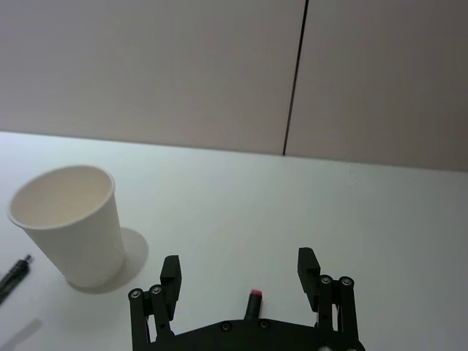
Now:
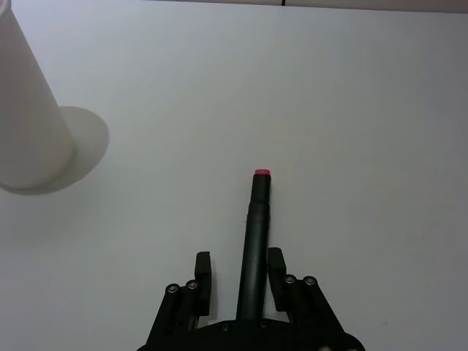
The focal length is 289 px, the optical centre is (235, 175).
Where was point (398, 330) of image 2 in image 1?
out of view
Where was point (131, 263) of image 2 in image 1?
out of view
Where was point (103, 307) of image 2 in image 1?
out of view
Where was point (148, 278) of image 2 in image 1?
out of view
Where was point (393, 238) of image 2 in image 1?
out of view
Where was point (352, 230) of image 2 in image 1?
out of view
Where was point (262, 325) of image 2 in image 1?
on the gripper
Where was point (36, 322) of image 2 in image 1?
out of view
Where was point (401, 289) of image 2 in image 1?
out of view
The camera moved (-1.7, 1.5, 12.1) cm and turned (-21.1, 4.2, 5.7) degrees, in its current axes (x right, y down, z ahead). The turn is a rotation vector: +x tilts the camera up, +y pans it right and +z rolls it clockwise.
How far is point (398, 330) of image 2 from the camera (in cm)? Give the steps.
Same point in image 1: out of view, so can't triangulate
Depth ≈ 18.5 cm
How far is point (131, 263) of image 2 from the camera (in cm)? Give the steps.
Same point in image 1: out of view, so can't triangulate
Depth ≈ 20.2 cm
